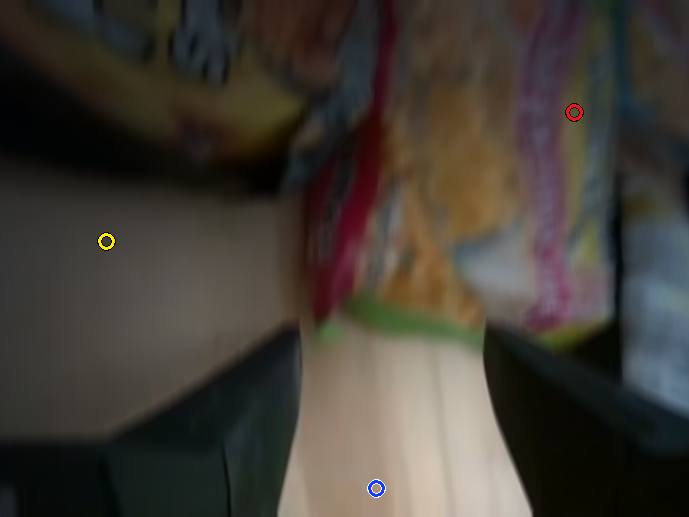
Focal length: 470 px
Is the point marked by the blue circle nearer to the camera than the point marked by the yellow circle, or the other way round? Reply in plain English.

The closer one is the point marked by the yellow circle.

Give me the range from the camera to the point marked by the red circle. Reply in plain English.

It's about 0.141 m away.

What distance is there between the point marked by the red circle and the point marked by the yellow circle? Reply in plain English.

roughly 0.135 m

